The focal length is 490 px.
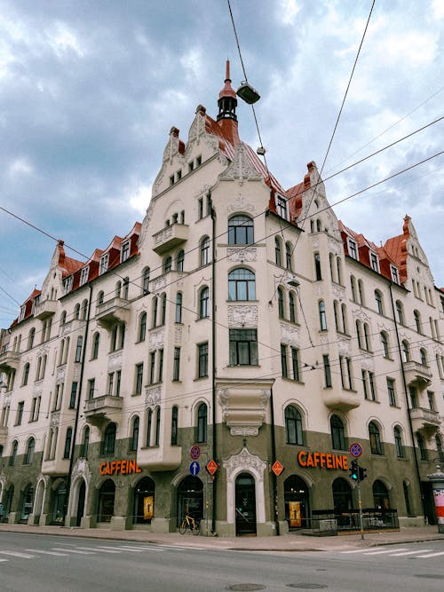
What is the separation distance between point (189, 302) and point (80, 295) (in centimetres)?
1590

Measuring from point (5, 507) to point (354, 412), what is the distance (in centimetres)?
3133

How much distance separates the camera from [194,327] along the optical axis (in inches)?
1195

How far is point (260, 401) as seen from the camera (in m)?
26.4

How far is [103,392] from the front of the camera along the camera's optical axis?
35.9m

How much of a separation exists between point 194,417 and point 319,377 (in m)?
8.39

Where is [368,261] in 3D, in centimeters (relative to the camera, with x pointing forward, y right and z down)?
(4038, 1218, -287)

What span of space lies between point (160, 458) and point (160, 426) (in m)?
1.87

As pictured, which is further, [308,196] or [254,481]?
[308,196]

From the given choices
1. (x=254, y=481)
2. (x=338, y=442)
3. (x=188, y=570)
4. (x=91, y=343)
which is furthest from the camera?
(x=91, y=343)

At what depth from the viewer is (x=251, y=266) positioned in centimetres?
3000

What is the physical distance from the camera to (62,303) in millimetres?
45375

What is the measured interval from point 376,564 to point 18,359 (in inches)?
1707

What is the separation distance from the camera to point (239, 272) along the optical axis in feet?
98.9

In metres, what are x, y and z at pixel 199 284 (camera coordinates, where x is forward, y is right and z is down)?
(31.09, -1.45, -0.74)

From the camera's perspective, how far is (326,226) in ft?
118

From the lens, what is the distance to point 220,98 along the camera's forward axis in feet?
143

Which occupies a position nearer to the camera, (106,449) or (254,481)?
(254,481)

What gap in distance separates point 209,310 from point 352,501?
14.7 meters

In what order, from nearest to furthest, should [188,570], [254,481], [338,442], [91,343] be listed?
[188,570] → [254,481] → [338,442] → [91,343]

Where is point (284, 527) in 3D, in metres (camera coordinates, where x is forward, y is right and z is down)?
(24.72, 3.18, 11.76)

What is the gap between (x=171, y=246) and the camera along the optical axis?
1335 inches

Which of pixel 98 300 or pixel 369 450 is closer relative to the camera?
pixel 369 450
